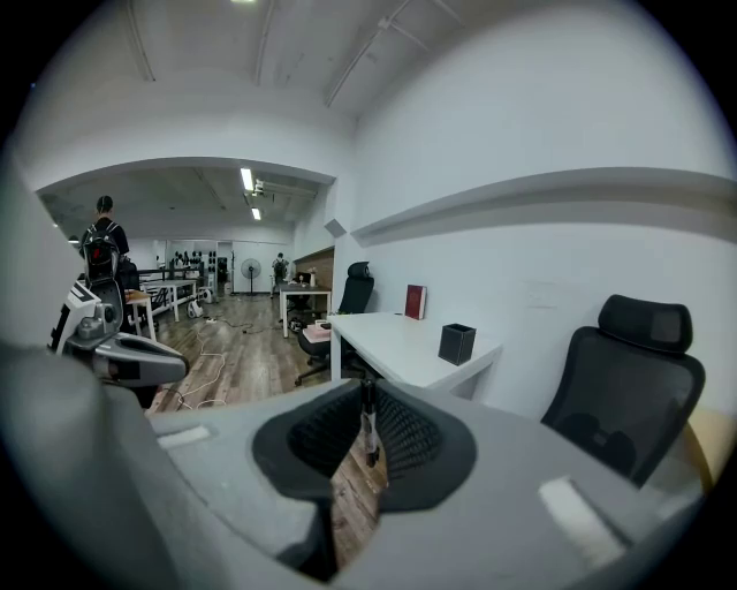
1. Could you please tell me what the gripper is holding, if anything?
The gripper does not appear to be holding anything.
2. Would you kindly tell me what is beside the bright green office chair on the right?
The office chair on the right is black, not green.
3. Of the pen holder at pixel (457, 342) and the red book at pixel (413, 301), which lies nearer to the camera? Reply in plain English.
The pen holder is nearer the lens.
4. The wooden floor at pixel (219, 345) is less than 30in from camera, true?
no
5. Please tell me whether the white desk at pixel (396, 342) or the spot at (243, 158) is farther from the camera. Reply in plain English.
The spot at (243, 158) is the farther one.
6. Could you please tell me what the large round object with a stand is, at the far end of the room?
A standing fan.
